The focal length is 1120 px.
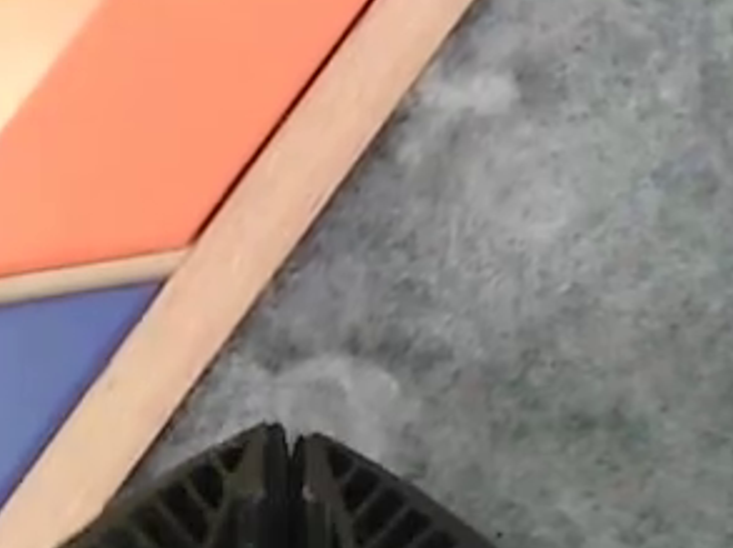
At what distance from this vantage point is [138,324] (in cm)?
13.9

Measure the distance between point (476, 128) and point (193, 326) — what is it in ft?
0.15

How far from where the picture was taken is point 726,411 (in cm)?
16.0

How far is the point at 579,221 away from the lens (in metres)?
0.16

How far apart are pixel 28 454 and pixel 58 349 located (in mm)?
13

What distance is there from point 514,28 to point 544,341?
0.141 feet

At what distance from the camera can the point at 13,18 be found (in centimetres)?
14.2

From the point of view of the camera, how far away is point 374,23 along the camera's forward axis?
144 millimetres

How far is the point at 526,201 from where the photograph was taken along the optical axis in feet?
0.51

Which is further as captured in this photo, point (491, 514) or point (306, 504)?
point (491, 514)

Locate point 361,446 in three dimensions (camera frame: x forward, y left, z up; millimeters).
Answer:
(152, 1, -23)

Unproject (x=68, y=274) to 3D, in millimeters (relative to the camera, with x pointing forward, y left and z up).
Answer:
(138, 36, 0)

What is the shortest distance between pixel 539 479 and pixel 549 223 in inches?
1.39

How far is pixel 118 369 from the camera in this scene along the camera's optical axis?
13.8 centimetres

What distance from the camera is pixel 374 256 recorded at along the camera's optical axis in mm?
152

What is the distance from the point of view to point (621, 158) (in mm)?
157

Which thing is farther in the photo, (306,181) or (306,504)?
(306,181)

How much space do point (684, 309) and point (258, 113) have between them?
66mm

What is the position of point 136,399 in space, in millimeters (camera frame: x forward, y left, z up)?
(139, 28, -15)
